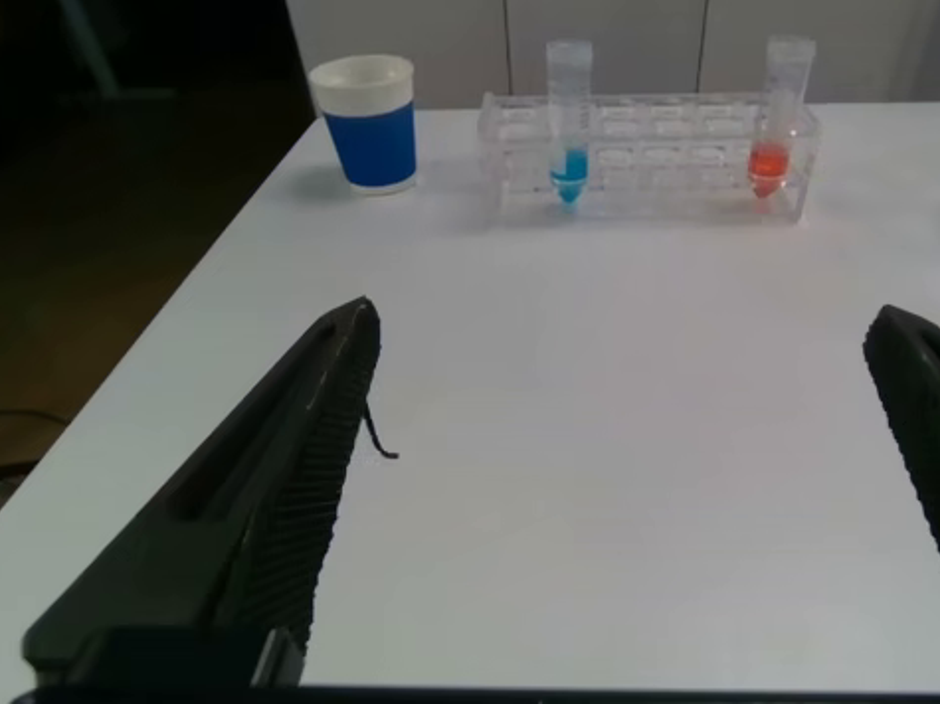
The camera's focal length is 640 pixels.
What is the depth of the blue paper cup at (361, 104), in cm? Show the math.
True size: about 10.7 cm
Endpoints: (360, 56), (364, 192)
Size in pixels = sqrt((364 - 360)^2 + (192 - 56)^2) = 136 px
Depth = focal length * true size / size in pixels = 640 * 10.7 / 136 = 50.4 cm
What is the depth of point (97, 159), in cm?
246.9
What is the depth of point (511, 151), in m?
0.46
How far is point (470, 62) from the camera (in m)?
1.30
